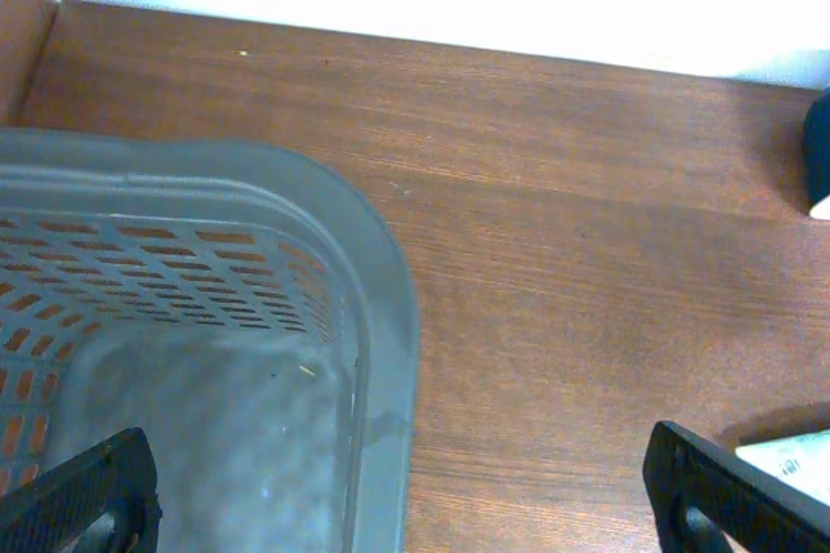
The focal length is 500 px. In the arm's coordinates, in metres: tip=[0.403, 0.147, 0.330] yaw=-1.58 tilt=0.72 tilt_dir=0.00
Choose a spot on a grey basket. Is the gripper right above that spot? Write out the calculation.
Grey basket: at (163, 291)
Going straight down, the gripper lands at: (400, 439)
Offset right in the image ≈ -0.154 m
Offset up in the image ≈ 0.083 m
Image right, in the arm's axes = (cos(yaw), sin(yaw)) = (cos(-1.58), sin(-1.58)) = (-0.009, -1.000)
Image up, in the arm's axes = (-sin(yaw), cos(yaw)) = (1.000, -0.009)
Move = offset right × image right + offset up × image up = -0.154 × (-0.009, -1.000) + 0.083 × (1.000, -0.009) = (0.084, 0.153) m
Goal = tip + move = (0.403, 0.147) + (0.084, 0.153) = (0.487, 0.300) m
Length of the move = √(0.084² + 0.153²) = 0.175 m
Lined up (within 0.02 m)? 0.175 ≥ 0.02, so no
